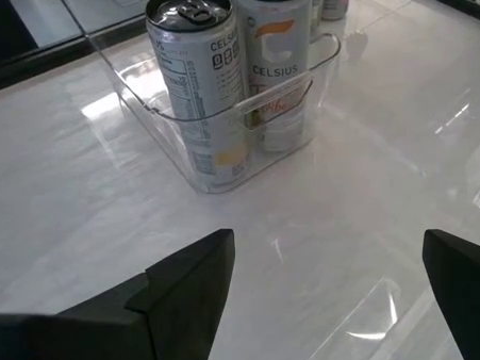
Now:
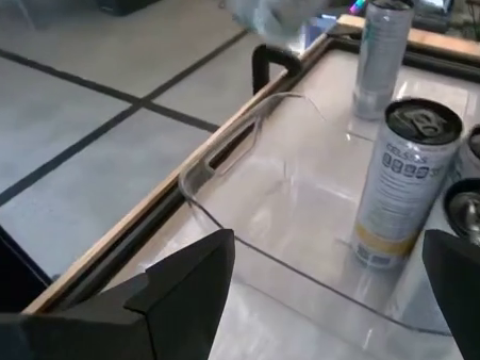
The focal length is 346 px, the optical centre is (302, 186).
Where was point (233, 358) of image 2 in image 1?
[81, 139]
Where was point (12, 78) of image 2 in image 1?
out of view
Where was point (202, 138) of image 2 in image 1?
hidden
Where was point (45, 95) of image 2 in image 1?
out of view
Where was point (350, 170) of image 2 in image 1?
hidden
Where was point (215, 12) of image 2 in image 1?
out of view
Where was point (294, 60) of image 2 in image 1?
out of view
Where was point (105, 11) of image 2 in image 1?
out of view
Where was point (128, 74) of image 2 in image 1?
out of view
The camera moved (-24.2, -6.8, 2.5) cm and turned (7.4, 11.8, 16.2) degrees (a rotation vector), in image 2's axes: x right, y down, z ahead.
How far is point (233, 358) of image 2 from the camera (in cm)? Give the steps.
In image 1: (81, 139)
Lens distortion: small
Corrected for the turn = (81, 139) rotated by (-7.4, -11.8, -16.2) degrees = (-35, 265)
Shift in x = -35 - 233 = -268 px
Pixels from centre = -35 - 302 = -337 px
Depth = (focal length * move right - pixels from centre * move ahead) / shift = (346 * (-24.2) - (-337) * 2.5) / (-268) = (-8373.2 - (-842.5)) / (-268) = -7530.7 / (-268) = 28.1 cm
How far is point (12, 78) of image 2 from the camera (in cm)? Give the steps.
In image 1: out of view, so can't triangulate
Depth: about 234.2 cm
